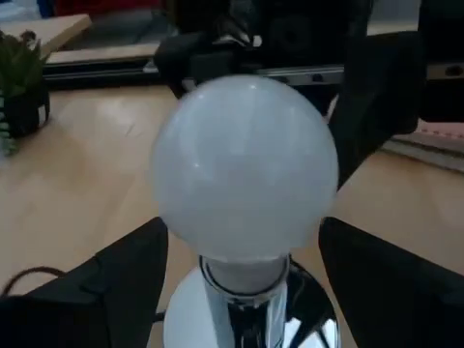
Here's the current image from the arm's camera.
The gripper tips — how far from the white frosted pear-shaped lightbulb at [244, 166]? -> 1.6 inches.
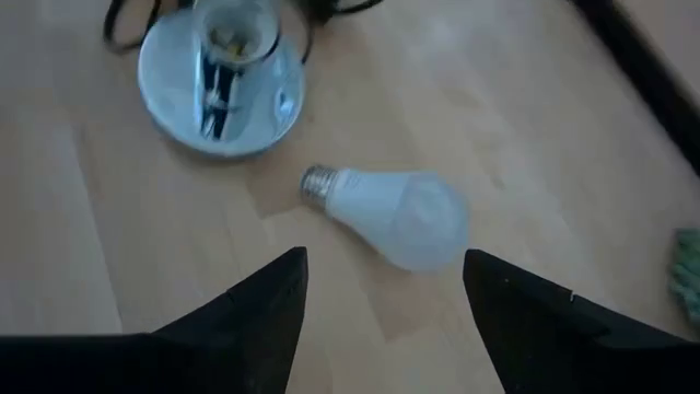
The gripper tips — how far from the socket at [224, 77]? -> 6.3 inches.
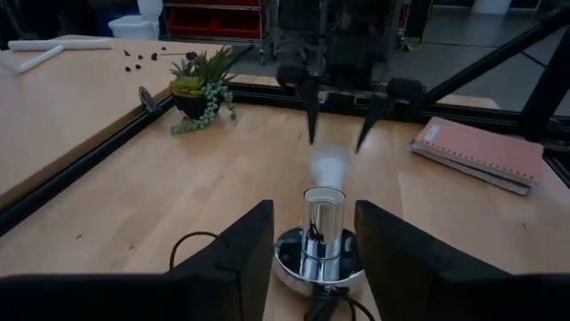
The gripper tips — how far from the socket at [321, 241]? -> 7.0 inches.
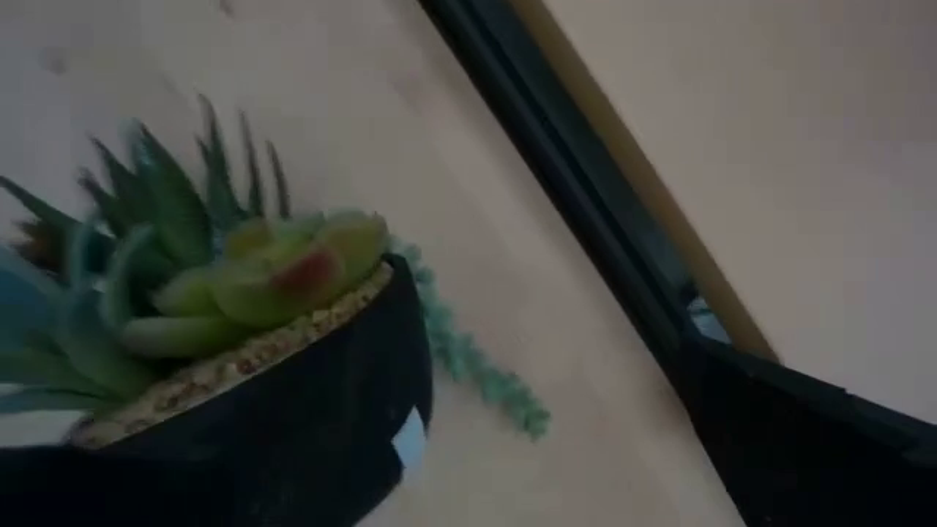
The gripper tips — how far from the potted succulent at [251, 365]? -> 2.2 inches.
